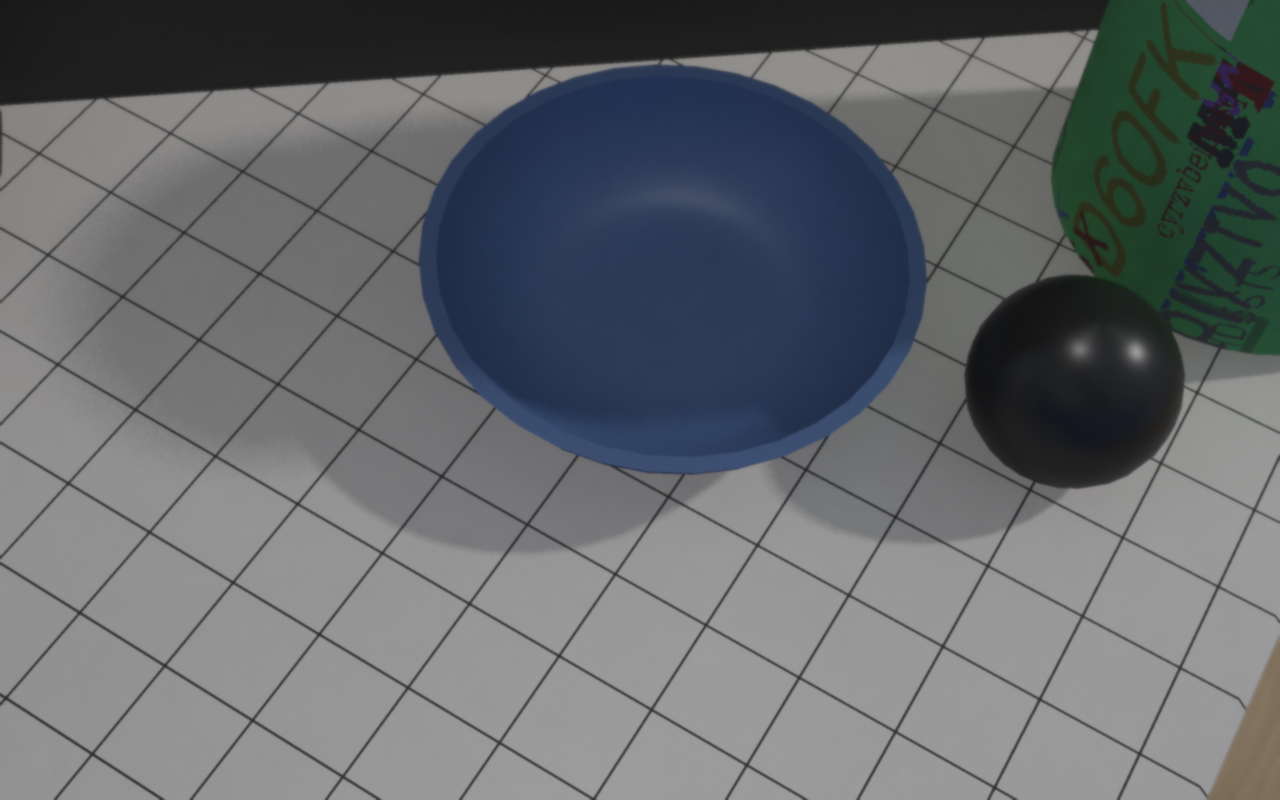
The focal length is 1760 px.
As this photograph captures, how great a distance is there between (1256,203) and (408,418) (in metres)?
0.147

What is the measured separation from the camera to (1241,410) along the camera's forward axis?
1.046 ft

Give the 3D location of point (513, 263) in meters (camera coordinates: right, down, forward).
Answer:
(-0.023, -0.025, 0.321)

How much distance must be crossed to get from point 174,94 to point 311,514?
10.0 cm

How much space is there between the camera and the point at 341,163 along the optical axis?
0.341m

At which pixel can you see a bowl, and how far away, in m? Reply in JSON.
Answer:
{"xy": [672, 269], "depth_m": 0.325}

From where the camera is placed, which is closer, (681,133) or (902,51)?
(681,133)

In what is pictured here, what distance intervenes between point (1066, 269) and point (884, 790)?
11.2cm

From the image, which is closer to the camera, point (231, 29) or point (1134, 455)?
point (1134, 455)

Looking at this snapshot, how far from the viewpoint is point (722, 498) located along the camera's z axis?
0.999 feet

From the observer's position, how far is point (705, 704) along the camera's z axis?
28.4 centimetres

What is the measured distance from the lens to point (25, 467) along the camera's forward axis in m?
0.302

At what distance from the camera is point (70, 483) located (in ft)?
0.986

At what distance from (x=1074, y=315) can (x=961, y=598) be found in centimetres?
5.1

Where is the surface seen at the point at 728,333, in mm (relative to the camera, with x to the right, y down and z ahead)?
(16, -12, 318)

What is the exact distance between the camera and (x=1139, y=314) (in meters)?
0.286

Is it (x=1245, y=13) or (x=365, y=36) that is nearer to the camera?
(x=1245, y=13)

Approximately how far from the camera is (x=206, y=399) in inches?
12.23
